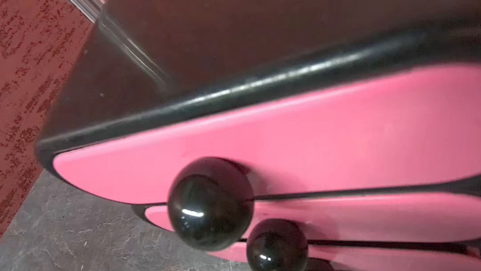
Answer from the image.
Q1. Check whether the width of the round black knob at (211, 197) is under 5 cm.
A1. yes

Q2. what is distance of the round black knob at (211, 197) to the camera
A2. The camera is 0.097 m from the round black knob at (211, 197).

